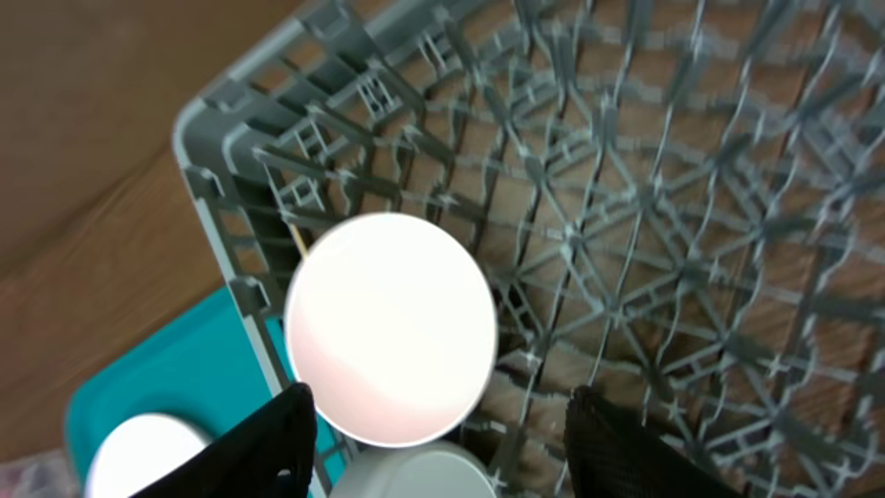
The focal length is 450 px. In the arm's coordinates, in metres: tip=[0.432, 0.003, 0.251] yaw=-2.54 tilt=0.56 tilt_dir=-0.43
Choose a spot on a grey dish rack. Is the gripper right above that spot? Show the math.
Grey dish rack: at (444, 116)
Going straight down, the gripper lands at: (543, 310)
Error right in the picture ≈ -0.077 m
Error up in the picture ≈ 0.152 m
Picture right, in the arm's axes = (cos(yaw), sin(yaw)) = (cos(-2.54), sin(-2.54)) = (-0.824, -0.566)
Picture up, in the arm's axes = (-sin(yaw), cos(yaw)) = (0.566, -0.824)
Move = error right × picture right + error up × picture up = -0.077 × (-0.824, -0.566) + 0.152 × (0.566, -0.824) = (0.149, -0.082) m
Target = tip + move = (0.432, 0.003) + (0.149, -0.082) = (0.581, -0.079) m
Length of the move = √(0.149² + (-0.082)²) = 0.170 m
Lined up (within 0.02 m)? 0.170 ≥ 0.02, so no
